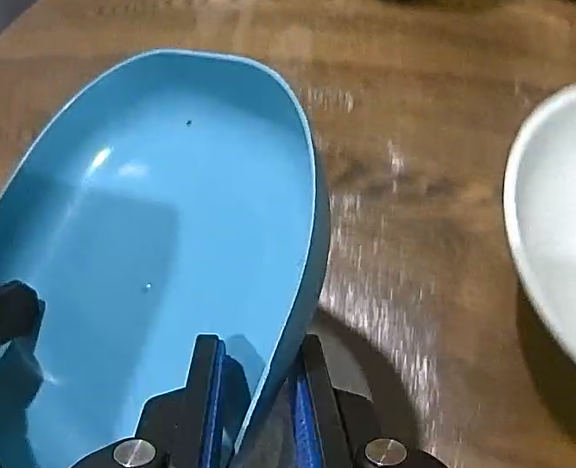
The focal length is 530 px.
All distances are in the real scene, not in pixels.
From the spot at pixel 270,2 to the spot at pixel 181,283 it is 27.4 centimetres.
The distance of the spot at pixel 493,299 from the spot at pixel 446,255 is about 2.9 centimetres.
Comparing the spot at pixel 181,283 with the spot at pixel 521,114, the object at greater depth is the spot at pixel 521,114.
